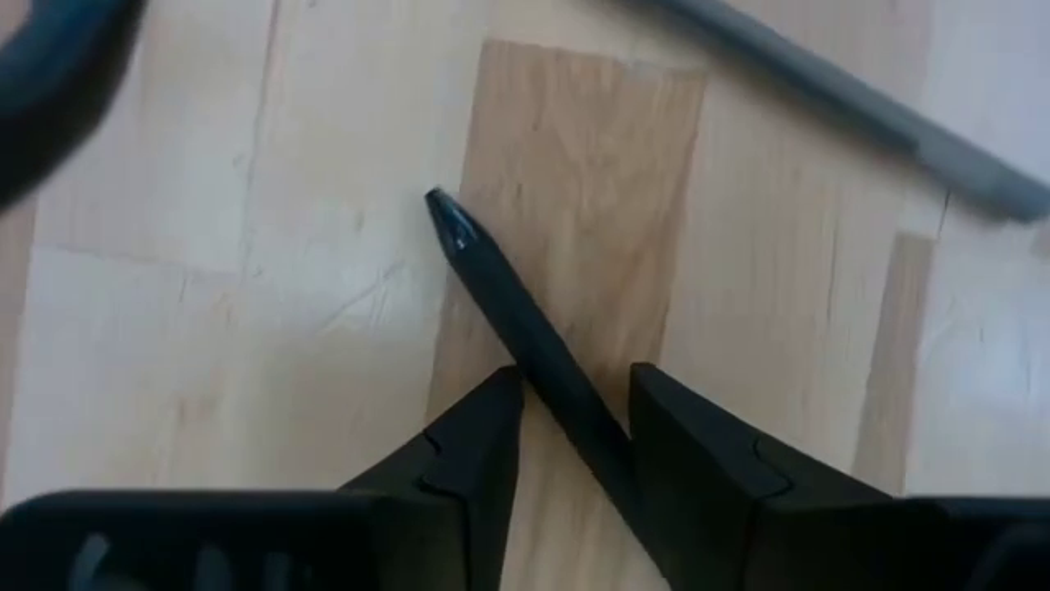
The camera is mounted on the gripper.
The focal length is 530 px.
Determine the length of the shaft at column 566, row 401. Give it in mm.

66

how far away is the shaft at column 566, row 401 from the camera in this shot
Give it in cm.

9.2

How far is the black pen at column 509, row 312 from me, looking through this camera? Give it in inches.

3.5

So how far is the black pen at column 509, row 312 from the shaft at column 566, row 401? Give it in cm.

1.8

